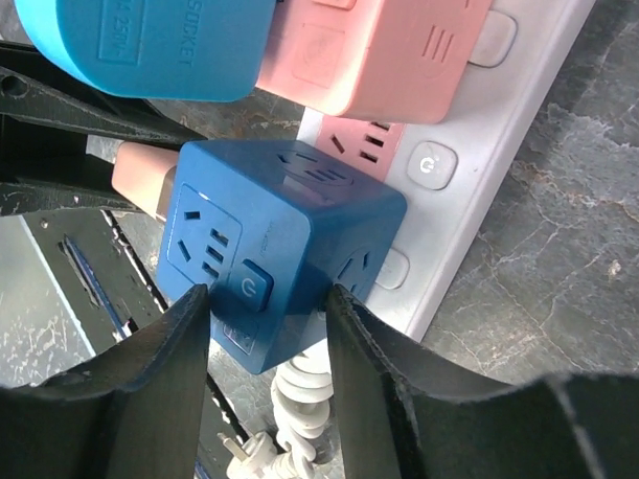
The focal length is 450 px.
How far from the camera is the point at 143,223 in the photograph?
1.026ft

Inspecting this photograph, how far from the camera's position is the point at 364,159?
174 millimetres

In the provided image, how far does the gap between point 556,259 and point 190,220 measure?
132 millimetres

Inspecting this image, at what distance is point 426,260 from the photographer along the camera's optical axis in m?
0.170

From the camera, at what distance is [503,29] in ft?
0.463

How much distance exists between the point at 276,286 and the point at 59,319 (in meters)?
0.374

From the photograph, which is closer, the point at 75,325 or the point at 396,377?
the point at 396,377

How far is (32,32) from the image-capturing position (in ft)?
0.276

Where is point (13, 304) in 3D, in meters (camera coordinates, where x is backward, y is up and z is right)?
(-0.474, -0.074, -0.345)

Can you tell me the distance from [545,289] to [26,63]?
0.233m

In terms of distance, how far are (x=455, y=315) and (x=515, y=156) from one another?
0.226 ft

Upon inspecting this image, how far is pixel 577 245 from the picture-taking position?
169 millimetres

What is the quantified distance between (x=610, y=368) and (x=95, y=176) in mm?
230

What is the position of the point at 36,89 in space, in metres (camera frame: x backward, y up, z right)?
(-0.170, 0.060, -0.113)

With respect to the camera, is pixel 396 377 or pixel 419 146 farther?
pixel 419 146

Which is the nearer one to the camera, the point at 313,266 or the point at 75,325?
the point at 313,266

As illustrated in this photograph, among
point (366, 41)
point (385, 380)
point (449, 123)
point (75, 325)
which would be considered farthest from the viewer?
point (75, 325)

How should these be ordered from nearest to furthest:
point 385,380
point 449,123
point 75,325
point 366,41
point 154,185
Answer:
1. point 385,380
2. point 366,41
3. point 449,123
4. point 154,185
5. point 75,325

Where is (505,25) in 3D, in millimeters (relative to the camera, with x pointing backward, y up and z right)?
(-140, 64, 55)

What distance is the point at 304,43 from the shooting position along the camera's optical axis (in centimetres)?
11.1

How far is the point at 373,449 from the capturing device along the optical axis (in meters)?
0.075

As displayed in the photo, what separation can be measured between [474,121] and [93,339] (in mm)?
358

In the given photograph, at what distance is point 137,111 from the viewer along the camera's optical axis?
0.206 m
